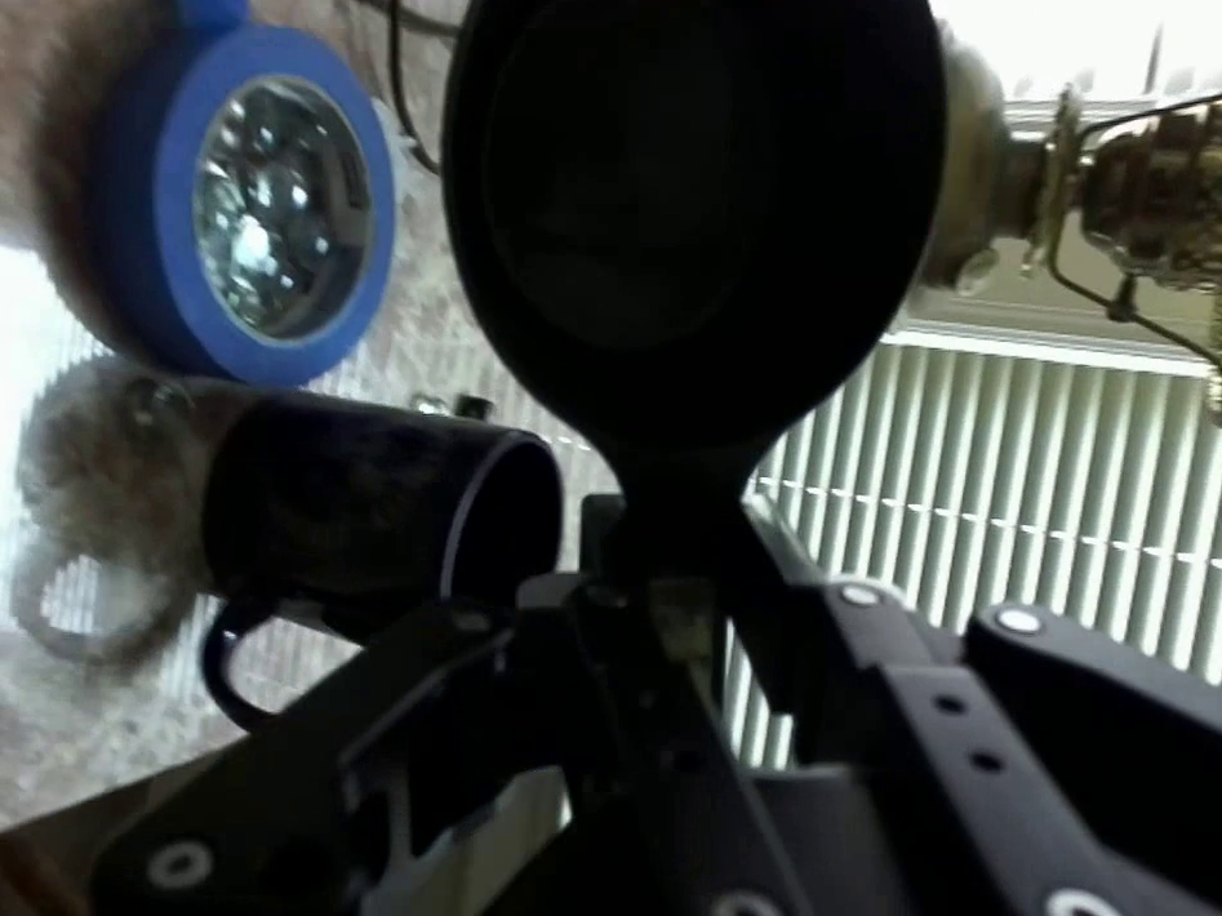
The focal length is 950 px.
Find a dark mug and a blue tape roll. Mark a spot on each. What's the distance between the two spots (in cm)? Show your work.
Dark mug: at (382, 511), depth ~ 27.9 cm
Blue tape roll: at (192, 72), depth ~ 24.8 cm
Offset across the image ~ 12.6 cm
Depth offset = 27.9 - 24.8 = 3.1 cm
Straight-line distance = sqrt(offset across the image**2 + depth offset**2) = sqrt(12.6**2 + 3.1**2) = 13.0 cm
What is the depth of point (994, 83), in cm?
39.4
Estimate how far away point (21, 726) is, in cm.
26.6
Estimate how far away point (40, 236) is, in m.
0.246
